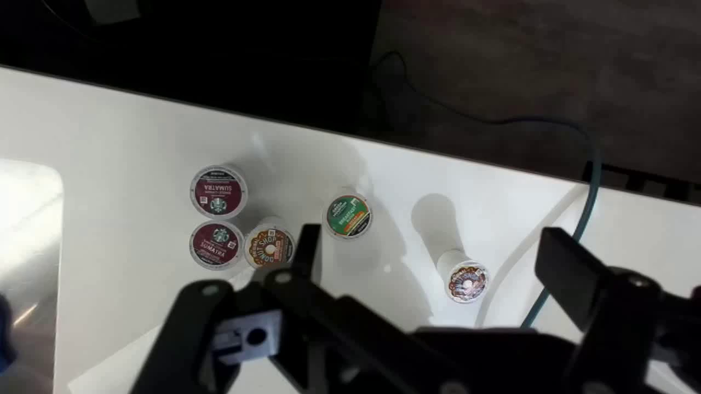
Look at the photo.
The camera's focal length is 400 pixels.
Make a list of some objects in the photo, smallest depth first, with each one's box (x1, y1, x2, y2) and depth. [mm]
coffee pod: [190, 165, 249, 220]; 358 mm
coffee pod: [189, 221, 244, 270]; 370 mm
coffee pod: [245, 217, 295, 269]; 376 mm
coffee pod: [322, 190, 372, 240]; 383 mm
coffee pod: [436, 250, 490, 304]; 414 mm

